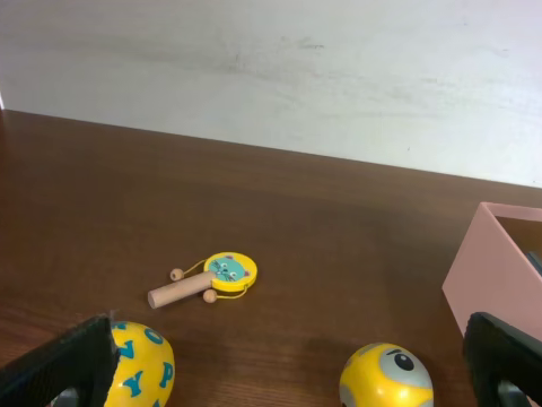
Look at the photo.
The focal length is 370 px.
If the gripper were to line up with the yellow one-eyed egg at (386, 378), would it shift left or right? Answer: Should be right.
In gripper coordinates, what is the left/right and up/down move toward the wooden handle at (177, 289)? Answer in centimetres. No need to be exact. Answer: You'd move 10 cm to the left and 13 cm down.
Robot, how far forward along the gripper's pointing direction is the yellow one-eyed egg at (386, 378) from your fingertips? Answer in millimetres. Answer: Approximately 78 mm.
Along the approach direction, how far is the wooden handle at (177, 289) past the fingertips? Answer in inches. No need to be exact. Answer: 7 in.
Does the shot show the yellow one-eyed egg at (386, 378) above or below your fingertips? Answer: In the shot, the yellow one-eyed egg at (386, 378) is below the fingertips.
